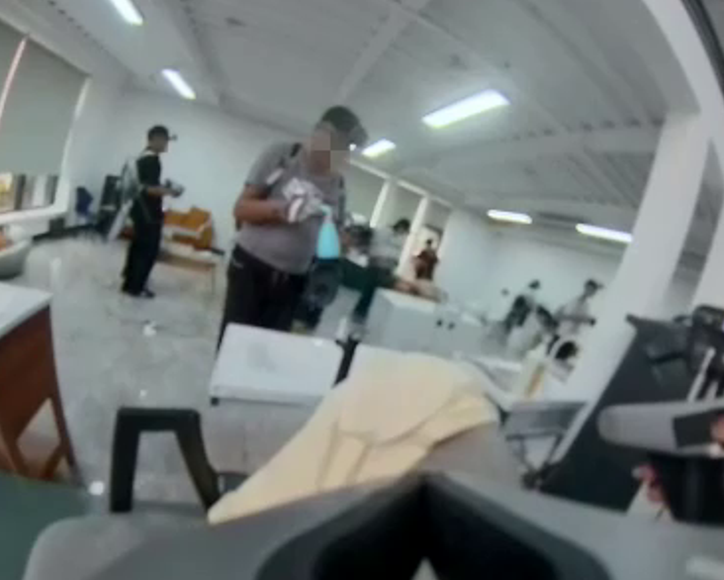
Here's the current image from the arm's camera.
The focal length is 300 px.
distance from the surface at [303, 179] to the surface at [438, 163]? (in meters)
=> Around 4.20 m.
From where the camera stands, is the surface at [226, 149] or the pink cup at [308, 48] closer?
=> There isn't a pink cup in this view.
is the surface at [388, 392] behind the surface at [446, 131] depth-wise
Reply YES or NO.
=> NO
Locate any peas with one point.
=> I can't find the peas in this picture.
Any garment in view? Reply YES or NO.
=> YES
